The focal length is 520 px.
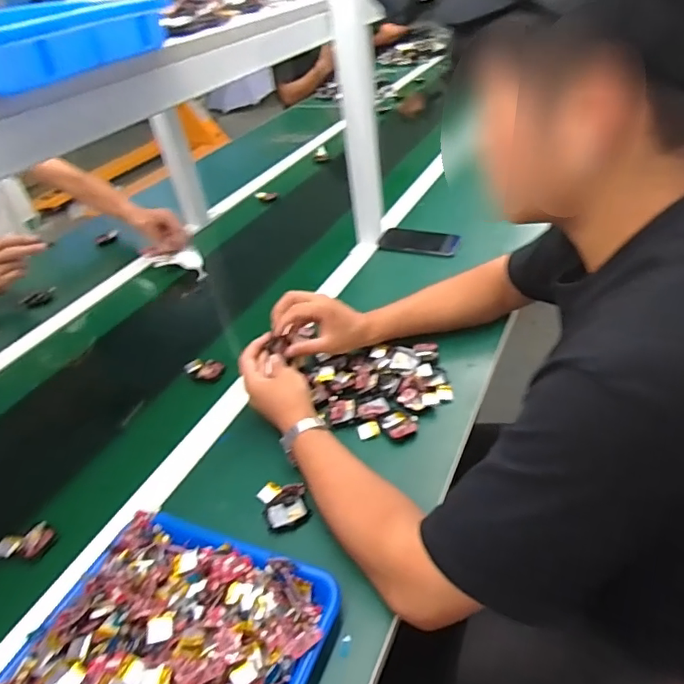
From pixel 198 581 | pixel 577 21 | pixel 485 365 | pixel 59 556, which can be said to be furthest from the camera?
pixel 485 365

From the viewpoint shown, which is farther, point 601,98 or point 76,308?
point 76,308

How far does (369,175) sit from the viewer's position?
0.96 m

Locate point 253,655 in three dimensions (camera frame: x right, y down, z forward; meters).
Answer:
(-0.071, 0.258, 0.432)

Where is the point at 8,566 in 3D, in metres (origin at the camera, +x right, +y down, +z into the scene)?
(-0.357, 0.243, 0.584)

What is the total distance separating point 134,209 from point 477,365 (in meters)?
0.73

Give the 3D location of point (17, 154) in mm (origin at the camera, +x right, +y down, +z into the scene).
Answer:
(-284, -166, 486)

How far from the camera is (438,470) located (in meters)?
0.60

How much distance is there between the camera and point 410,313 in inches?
28.84

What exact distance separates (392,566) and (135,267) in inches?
33.72

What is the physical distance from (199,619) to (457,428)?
34.6cm

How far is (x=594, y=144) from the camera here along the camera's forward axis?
36.9 centimetres

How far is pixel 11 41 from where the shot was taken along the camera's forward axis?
1.358 ft

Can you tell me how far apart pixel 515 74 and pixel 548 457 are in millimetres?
296

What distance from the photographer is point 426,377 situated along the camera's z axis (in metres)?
0.69

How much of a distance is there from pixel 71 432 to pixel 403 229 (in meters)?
0.75

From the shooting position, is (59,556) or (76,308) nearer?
(59,556)

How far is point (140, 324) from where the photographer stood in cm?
109.4

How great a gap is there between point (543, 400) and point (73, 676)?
0.44 m

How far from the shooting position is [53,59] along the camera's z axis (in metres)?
0.44

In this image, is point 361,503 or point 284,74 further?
point 284,74

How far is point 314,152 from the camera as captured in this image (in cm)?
147.4

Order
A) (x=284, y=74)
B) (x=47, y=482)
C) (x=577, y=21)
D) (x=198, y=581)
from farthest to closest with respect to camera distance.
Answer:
(x=284, y=74)
(x=47, y=482)
(x=198, y=581)
(x=577, y=21)
